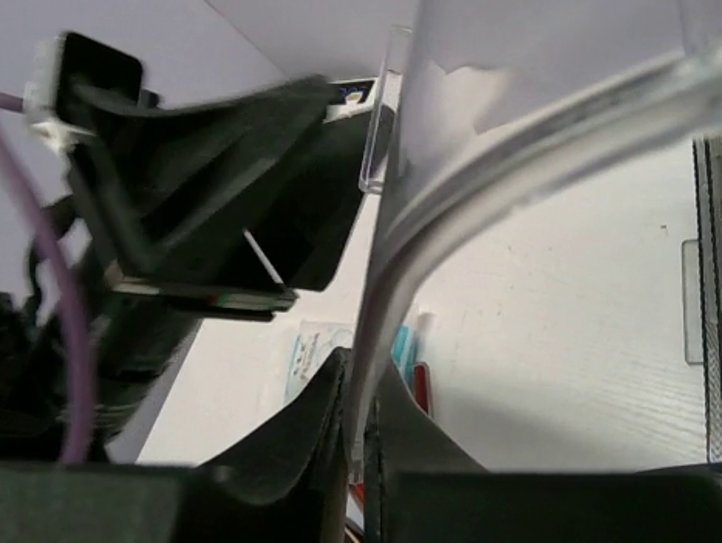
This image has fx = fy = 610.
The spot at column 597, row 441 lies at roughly 15.8 inches from the camera.
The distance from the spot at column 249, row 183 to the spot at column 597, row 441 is 12.5 inches.
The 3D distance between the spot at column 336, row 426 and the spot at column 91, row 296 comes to 7.1 inches.
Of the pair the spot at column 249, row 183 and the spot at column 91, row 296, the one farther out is the spot at column 91, row 296.
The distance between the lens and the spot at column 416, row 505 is 1.4 inches.
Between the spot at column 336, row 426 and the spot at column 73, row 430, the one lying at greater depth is the spot at column 73, row 430.
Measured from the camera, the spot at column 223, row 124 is 8.5 inches away.
